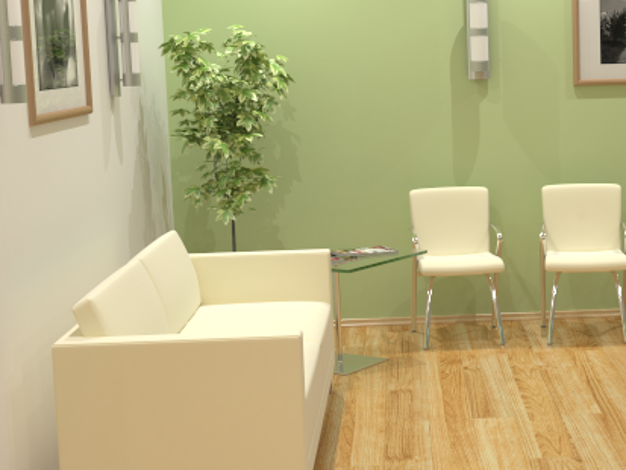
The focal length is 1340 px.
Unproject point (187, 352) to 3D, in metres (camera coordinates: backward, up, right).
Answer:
(-4.87, -0.42, -0.44)

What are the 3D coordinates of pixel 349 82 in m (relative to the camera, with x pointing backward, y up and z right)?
(-8.36, 0.94, 0.23)

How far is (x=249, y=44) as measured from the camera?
777cm

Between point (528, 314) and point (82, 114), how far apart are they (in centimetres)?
347

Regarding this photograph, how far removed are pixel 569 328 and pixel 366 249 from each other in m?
1.49

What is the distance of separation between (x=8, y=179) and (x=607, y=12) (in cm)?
442

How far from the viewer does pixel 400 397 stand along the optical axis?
677 cm

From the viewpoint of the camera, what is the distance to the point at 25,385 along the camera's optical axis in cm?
523

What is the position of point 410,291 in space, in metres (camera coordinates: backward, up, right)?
(-8.52, -0.36, 0.61)

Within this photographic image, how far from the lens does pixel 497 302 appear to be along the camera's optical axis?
309 inches

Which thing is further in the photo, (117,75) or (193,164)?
(193,164)

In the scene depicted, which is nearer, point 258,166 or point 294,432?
point 294,432

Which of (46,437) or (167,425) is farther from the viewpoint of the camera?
(46,437)

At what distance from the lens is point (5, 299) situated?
5015 mm

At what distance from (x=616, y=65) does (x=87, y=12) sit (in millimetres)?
3446

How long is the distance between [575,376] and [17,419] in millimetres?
3079

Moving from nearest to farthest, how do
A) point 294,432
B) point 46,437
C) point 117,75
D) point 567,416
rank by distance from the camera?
point 294,432 → point 46,437 → point 567,416 → point 117,75

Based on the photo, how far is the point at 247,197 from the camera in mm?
7739

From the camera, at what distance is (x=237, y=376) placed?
16.0ft

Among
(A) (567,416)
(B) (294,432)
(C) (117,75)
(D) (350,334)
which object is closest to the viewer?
(B) (294,432)

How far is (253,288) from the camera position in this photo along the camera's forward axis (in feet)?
22.4

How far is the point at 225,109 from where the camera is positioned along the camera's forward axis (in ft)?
25.9

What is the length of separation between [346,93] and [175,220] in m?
1.33
